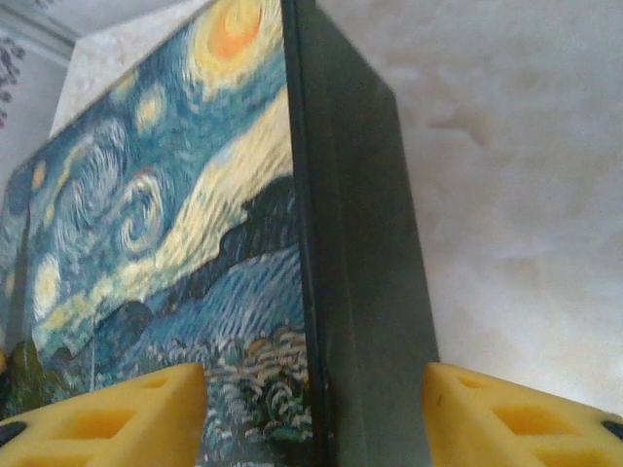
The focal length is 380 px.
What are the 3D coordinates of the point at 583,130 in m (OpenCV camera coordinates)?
(0.098, -0.039, 0.137)

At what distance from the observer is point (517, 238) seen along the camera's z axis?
0.469 ft

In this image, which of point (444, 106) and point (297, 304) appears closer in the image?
point (297, 304)

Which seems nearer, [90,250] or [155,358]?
[155,358]

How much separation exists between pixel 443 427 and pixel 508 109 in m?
0.129

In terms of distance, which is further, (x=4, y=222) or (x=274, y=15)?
(x=4, y=222)

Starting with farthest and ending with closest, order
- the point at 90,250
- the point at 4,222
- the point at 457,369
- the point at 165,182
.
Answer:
the point at 4,222 > the point at 90,250 > the point at 165,182 > the point at 457,369

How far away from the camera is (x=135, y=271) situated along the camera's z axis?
13.5cm

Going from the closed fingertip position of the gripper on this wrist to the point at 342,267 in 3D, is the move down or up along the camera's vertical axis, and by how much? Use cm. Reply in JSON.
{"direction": "up", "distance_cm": 2.8}

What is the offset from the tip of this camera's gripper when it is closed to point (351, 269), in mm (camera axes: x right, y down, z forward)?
(10, -27, 12)

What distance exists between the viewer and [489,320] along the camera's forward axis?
0.144m

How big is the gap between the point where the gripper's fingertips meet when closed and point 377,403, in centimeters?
1.8

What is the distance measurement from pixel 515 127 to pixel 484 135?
0.038 feet

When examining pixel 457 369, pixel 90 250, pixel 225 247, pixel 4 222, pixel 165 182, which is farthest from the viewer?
pixel 4 222

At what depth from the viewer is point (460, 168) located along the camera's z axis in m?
0.161

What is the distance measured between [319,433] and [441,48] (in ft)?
0.561

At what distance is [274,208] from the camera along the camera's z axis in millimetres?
100

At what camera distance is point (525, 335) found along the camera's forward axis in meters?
0.136

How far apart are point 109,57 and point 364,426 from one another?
456 mm

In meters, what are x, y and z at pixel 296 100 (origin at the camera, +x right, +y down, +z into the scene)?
(-0.004, -0.037, 0.105)

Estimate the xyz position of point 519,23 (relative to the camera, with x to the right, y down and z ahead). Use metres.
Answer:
(0.086, -0.089, 0.157)

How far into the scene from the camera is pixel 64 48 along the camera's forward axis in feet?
1.666

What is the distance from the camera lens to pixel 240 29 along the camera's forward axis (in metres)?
0.124

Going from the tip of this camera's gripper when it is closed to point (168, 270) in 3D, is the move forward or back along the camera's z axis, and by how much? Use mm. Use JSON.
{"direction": "forward", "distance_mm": 29}

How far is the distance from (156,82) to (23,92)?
48.9cm

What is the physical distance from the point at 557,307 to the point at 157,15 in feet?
1.305

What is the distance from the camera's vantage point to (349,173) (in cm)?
11.9
